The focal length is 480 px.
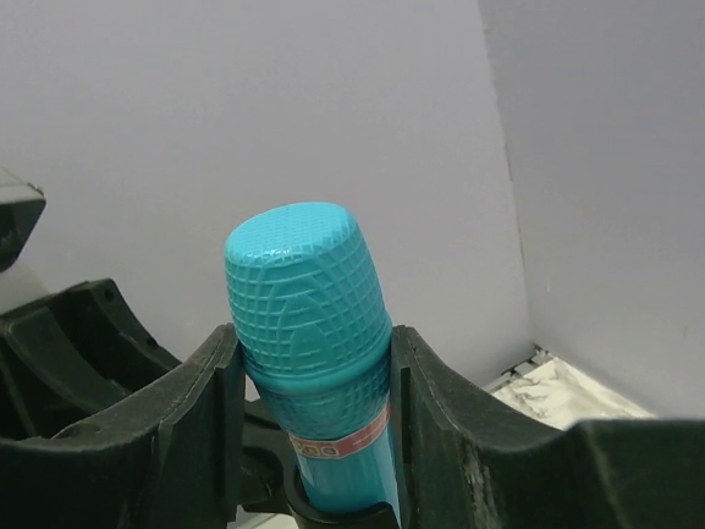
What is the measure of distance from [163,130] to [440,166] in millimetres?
297

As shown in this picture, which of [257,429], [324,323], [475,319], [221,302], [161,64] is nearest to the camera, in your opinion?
[324,323]

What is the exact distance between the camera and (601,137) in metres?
0.451

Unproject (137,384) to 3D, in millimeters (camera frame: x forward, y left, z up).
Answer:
(213, 98, -54)

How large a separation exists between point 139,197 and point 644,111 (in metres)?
0.444

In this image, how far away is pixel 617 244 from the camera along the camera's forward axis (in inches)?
19.22

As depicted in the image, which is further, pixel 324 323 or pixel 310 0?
pixel 310 0

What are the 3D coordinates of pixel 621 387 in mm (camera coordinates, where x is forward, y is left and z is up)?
(568, -319, -146)

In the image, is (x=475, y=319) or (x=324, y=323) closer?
(x=324, y=323)

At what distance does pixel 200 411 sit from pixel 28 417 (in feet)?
0.449

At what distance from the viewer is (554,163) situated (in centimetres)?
52.1

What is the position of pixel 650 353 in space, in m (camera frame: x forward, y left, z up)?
(0.507, -0.315, -0.094)

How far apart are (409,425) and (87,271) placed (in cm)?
42.0

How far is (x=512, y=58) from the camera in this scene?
1.669ft

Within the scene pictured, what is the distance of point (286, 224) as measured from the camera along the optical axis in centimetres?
12.6

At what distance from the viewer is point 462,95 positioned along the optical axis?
0.533 m

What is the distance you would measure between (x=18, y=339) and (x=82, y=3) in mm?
319

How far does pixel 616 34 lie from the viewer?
0.395m

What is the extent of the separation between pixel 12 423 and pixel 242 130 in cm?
33.4

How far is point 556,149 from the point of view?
510mm

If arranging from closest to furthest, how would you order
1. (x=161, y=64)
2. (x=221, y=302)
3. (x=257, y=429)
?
(x=257, y=429), (x=161, y=64), (x=221, y=302)

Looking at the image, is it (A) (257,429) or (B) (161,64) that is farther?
(B) (161,64)

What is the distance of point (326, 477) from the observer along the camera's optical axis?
14.6 centimetres
